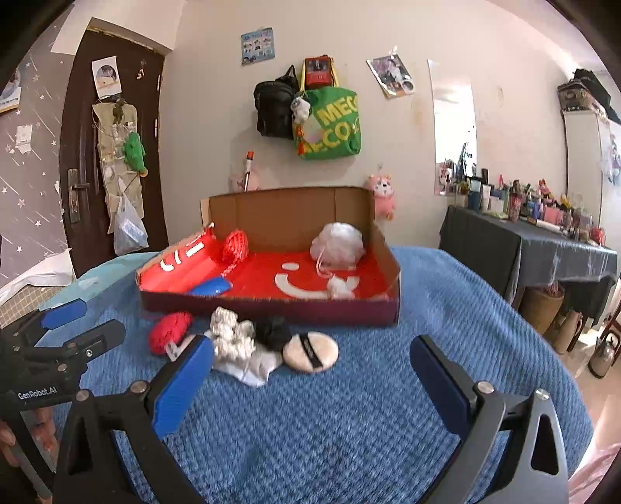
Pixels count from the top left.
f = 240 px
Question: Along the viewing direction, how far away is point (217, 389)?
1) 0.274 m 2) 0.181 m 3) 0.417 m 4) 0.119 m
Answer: 2

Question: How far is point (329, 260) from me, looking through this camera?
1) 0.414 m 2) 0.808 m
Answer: 1

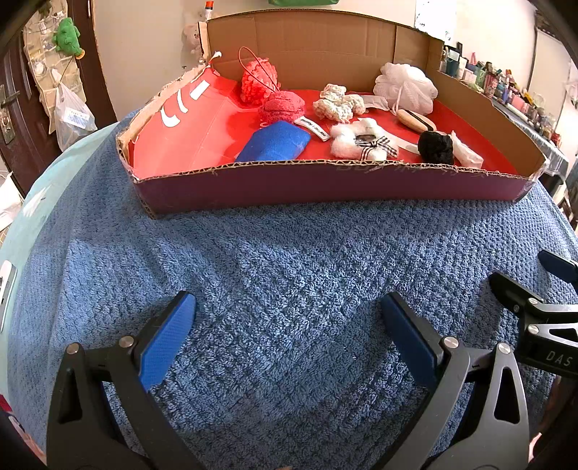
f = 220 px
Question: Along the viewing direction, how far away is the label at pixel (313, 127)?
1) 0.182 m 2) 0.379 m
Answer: 1

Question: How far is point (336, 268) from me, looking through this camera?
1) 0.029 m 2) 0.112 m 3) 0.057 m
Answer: 2

